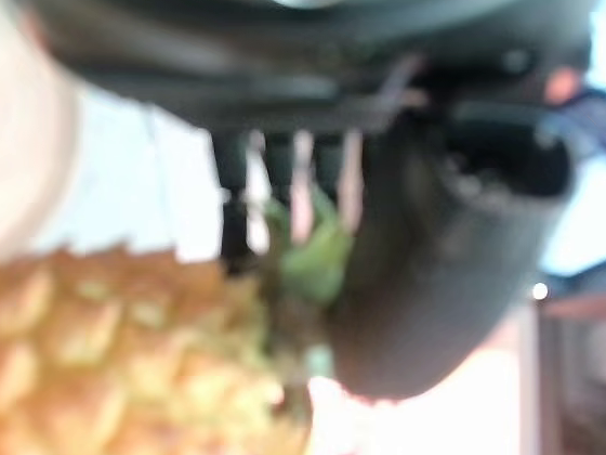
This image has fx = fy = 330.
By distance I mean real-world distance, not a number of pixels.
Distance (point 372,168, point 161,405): 0.069 m
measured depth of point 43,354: 0.066 m
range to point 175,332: 0.077 m
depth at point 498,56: 0.046 m
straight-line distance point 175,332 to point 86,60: 0.057 m
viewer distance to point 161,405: 0.074 m
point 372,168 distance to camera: 0.059 m
